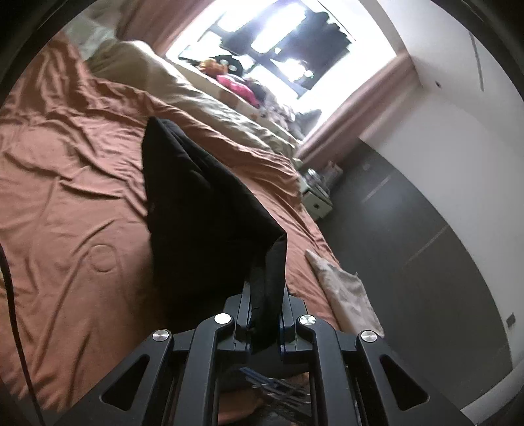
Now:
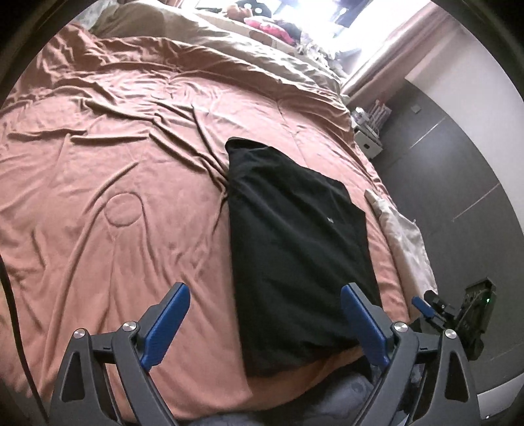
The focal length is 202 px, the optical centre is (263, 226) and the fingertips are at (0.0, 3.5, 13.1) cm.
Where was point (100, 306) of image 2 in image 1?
[84, 330]
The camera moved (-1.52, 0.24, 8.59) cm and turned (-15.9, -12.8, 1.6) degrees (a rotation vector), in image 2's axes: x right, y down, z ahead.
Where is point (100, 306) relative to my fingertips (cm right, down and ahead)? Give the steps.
In image 1: (84, 330)
Lens distortion: too large to triangulate
Depth ~ 14.4 cm
Right of the camera ~ -16.6 cm
Down from the camera ~ 8.2 cm
Offset = (right, down, depth) - fingertips = (-16.6, 8.2, 14.4) - (0.0, 3.5, 13.1) = (-16.6, 4.7, 1.3) cm
Between the fingers? no
